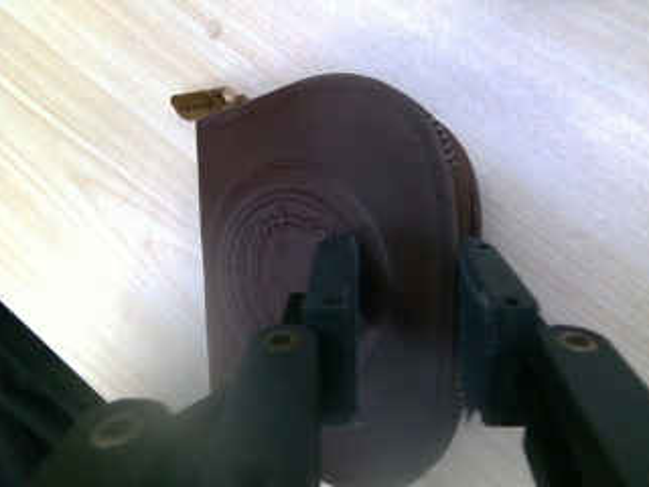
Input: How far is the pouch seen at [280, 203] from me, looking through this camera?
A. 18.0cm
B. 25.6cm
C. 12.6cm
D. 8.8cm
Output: C
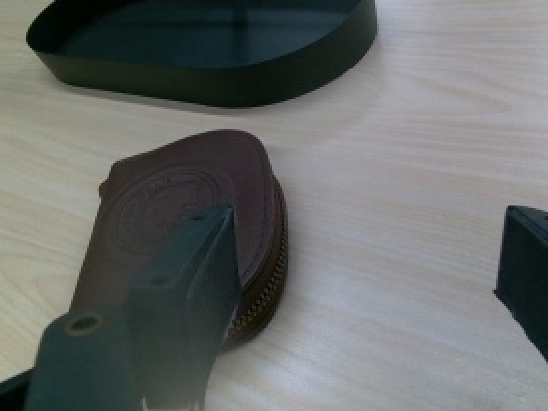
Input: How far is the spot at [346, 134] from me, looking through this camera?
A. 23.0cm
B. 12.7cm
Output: A
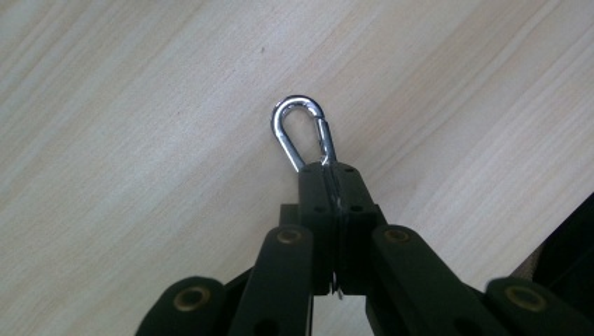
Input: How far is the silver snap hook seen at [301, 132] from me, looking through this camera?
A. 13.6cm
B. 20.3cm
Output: A
